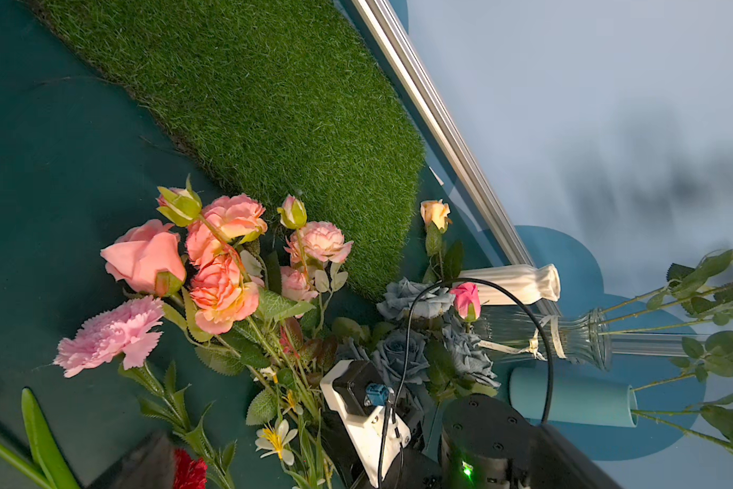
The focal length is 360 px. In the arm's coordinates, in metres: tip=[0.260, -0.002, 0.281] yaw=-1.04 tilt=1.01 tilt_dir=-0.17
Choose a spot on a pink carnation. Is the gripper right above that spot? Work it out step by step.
Pink carnation: at (320, 238)
Spot straight below the gripper: (120, 361)
Error right in the image ≈ 0.158 m
Error up in the image ≈ 0.099 m
Image right, in the arm's axes = (cos(yaw), sin(yaw)) = (cos(-1.04), sin(-1.04)) = (0.506, -0.862)
Image up, in the arm's axes = (-sin(yaw), cos(yaw)) = (0.862, 0.506)
Move = error right × image right + error up × image up = 0.158 × (0.506, -0.862) + 0.099 × (0.862, 0.506) = (0.165, -0.086) m
Goal = tip + move = (0.260, -0.002) + (0.165, -0.086) = (0.425, -0.088) m
Distance to move = √(0.165² + (-0.086)²) = 0.186 m
Lined up (within 0.02 m)? 0.186 ≥ 0.02, so no
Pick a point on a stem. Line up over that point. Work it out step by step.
Stem: at (10, 457)
Spot straight below the gripper: (120, 361)
Error right in the image ≈ -0.045 m
Error up in the image ≈ -0.056 m
Image right, in the arm's axes = (cos(yaw), sin(yaw)) = (cos(-1.04), sin(-1.04)) = (0.506, -0.862)
Image up, in the arm's axes = (-sin(yaw), cos(yaw)) = (0.862, 0.506)
Move = error right × image right + error up × image up = -0.045 × (0.506, -0.862) + (-0.056) × (0.862, 0.506) = (-0.071, 0.010) m
Goal = tip + move = (0.260, -0.002) + (-0.071, 0.010) = (0.189, 0.008) m
Distance to move = √((-0.071)² + 0.010²) = 0.072 m
Lined up before the move (within 0.02 m)? 0.072 ≥ 0.02, so no
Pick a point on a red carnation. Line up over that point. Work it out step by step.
Red carnation: at (192, 470)
Spot straight below the gripper: (120, 361)
Error right in the image ≈ 0.065 m
Error up in the image ≈ -0.085 m
Image right, in the arm's axes = (cos(yaw), sin(yaw)) = (cos(-1.04), sin(-1.04)) = (0.506, -0.862)
Image up, in the arm's axes = (-sin(yaw), cos(yaw)) = (0.862, 0.506)
Move = error right × image right + error up × image up = 0.065 × (0.506, -0.862) + (-0.085) × (0.862, 0.506) = (-0.040, -0.099) m
Goal = tip + move = (0.260, -0.002) + (-0.040, -0.099) = (0.220, -0.101) m
Distance to move = √((-0.040)² + (-0.099)²) = 0.107 m
Lined up before the move (within 0.02 m)? 0.107 ≥ 0.02, so no
